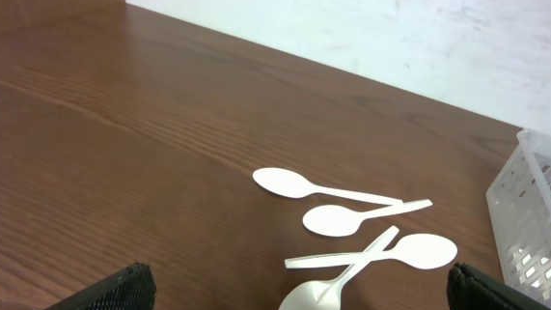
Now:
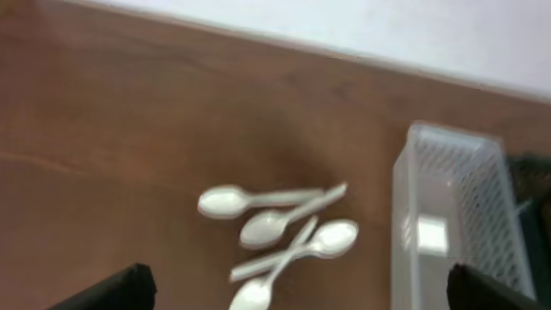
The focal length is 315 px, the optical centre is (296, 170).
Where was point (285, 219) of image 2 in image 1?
[359, 218]
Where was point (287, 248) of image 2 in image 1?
[363, 251]
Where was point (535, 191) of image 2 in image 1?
out of view
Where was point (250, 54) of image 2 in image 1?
[321, 77]
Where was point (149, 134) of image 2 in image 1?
[209, 113]
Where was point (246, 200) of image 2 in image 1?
[311, 188]
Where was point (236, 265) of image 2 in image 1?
[293, 256]
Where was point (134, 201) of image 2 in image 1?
[177, 164]
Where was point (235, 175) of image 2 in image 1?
[298, 166]
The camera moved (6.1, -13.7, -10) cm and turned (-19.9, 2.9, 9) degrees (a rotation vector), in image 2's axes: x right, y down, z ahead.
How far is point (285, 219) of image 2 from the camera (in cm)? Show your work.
In image 1: (359, 218)
Lens distortion: small
Corrected for the turn = (359, 218) rotated by (19.9, -2.9, -9) degrees = (341, 99)
Shift in y = 99 − 219 = -120 px
Pixels from centre = 99 − 170 = -71 px
Depth = (focal length × move down − pixels from centre × move ahead) / shift = (315 × (-13.7) − (-71) × (-10)) / (-120) = (-4315.5 − 710) / (-120) = -5025.5 / (-120) = 41.9 cm
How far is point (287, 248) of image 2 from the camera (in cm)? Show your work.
In image 1: (363, 251)
Lens distortion: small
Corrected for the turn = (363, 251) rotated by (19.9, -2.9, -9) degrees = (348, 130)
Shift in y = 130 − 248 = -118 px
Pixels from centre = 130 − 170 = -40 px
Depth = (focal length × move down − pixels from centre × move ahead) / shift = (315 × (-13.7) − (-40) × (-10)) / (-118) = (-4315.5 − 400) / (-118) = -4715.5 / (-118) = 40.0 cm
